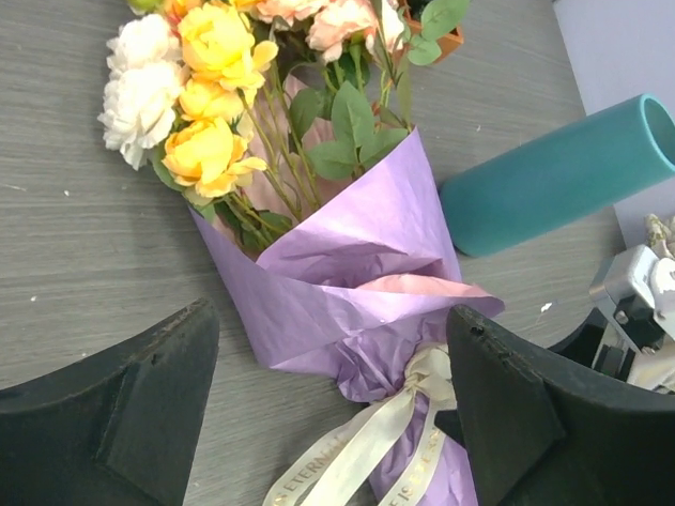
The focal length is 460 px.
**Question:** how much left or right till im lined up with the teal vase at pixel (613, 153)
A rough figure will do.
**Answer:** 22 centimeters right

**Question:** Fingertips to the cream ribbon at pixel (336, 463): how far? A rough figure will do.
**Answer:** 20 centimeters

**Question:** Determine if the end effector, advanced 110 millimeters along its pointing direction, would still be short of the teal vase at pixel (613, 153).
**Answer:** yes

